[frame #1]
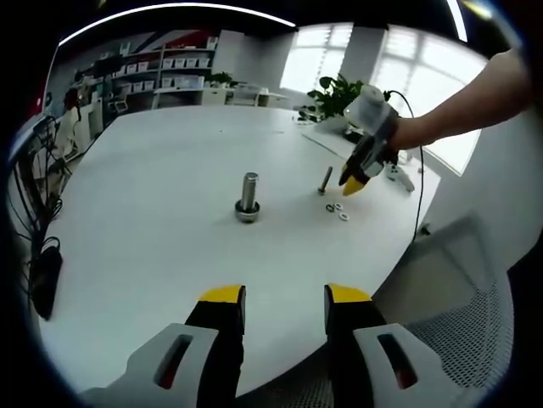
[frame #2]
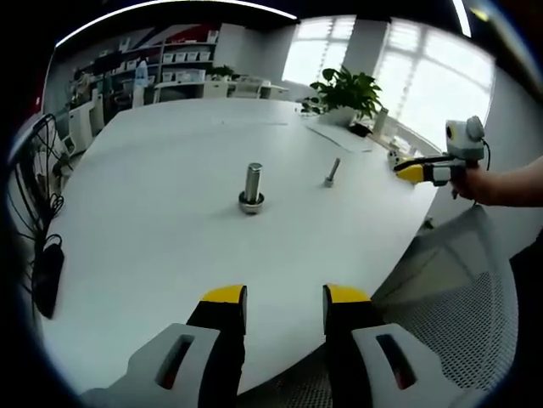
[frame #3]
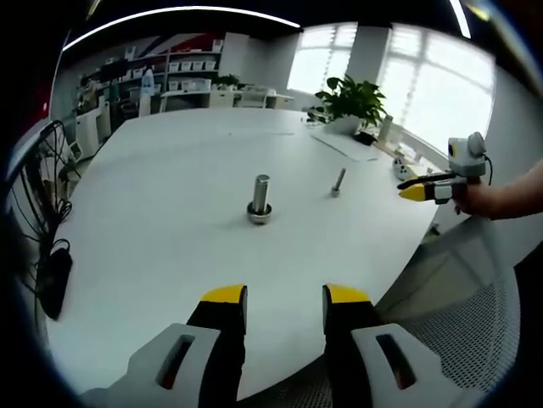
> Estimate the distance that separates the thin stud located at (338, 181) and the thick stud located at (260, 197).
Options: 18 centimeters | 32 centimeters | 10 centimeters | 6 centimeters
18 centimeters
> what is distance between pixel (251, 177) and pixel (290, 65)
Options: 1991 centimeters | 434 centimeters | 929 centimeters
434 centimeters
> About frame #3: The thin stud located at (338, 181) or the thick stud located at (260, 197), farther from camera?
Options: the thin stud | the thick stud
the thin stud
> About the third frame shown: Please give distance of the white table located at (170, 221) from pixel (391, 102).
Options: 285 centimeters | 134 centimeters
285 centimeters
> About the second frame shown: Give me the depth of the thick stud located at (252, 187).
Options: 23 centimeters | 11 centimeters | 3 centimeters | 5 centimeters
23 centimeters
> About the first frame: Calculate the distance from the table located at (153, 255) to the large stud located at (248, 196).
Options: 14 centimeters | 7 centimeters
14 centimeters
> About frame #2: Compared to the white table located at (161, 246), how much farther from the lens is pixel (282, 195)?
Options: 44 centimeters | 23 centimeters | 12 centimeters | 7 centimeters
12 centimeters
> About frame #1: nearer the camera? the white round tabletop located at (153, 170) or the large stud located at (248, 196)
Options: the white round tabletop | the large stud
the large stud
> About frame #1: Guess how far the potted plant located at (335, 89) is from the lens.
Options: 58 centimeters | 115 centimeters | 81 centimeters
81 centimeters
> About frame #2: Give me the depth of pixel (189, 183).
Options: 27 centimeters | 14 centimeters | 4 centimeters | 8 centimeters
27 centimeters
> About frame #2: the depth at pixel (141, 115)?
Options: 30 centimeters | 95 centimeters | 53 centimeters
53 centimeters
